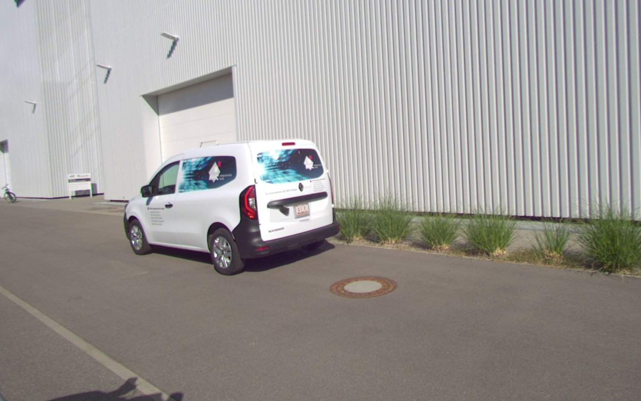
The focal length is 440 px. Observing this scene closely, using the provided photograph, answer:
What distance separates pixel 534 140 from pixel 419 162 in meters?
2.34

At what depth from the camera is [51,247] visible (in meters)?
9.71

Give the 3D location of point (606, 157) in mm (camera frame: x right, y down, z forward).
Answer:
(4606, -681, 6860)

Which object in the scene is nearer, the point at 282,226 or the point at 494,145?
the point at 282,226

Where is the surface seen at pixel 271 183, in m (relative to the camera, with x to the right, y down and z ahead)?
(-0.63, -0.22, 5.75)

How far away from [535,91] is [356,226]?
3873 millimetres

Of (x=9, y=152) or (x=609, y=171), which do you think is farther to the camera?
(x=9, y=152)

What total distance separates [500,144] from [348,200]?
307 cm

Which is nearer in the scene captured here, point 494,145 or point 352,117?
point 494,145

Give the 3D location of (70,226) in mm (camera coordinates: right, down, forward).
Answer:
(-7325, 735, 13179)

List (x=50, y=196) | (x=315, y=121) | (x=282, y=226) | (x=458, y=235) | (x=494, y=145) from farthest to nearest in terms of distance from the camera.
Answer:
1. (x=50, y=196)
2. (x=315, y=121)
3. (x=494, y=145)
4. (x=458, y=235)
5. (x=282, y=226)

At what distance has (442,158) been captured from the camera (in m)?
8.86

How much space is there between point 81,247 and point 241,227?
5257 millimetres

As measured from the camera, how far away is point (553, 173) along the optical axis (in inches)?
293

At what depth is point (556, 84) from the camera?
23.8ft

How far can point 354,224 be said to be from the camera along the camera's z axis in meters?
7.44

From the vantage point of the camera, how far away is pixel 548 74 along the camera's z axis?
7.29m

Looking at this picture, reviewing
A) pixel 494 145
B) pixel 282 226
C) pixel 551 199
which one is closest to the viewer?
pixel 282 226

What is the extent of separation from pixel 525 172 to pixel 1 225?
16649mm

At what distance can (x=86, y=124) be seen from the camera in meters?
28.6

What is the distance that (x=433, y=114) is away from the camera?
350 inches

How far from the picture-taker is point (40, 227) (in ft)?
45.2

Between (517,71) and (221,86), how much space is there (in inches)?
404
